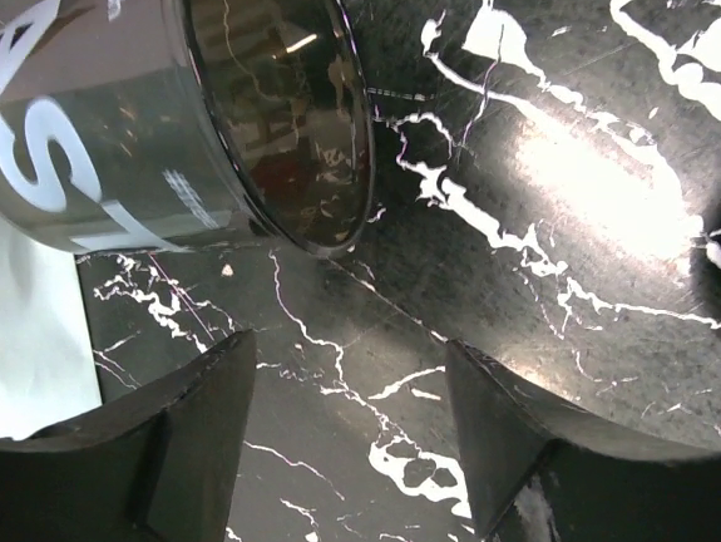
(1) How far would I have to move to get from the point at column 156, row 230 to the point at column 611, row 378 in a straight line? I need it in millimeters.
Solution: About 154 millimetres
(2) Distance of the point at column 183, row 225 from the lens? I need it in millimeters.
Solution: About 119 millimetres
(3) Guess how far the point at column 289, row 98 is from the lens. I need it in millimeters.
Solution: About 166 millimetres
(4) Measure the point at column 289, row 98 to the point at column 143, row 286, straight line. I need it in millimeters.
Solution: About 96 millimetres
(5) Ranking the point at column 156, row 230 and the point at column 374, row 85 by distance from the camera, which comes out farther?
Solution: The point at column 374, row 85
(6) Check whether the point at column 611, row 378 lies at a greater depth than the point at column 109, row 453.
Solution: Yes
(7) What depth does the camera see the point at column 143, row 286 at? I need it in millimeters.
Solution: About 197 millimetres
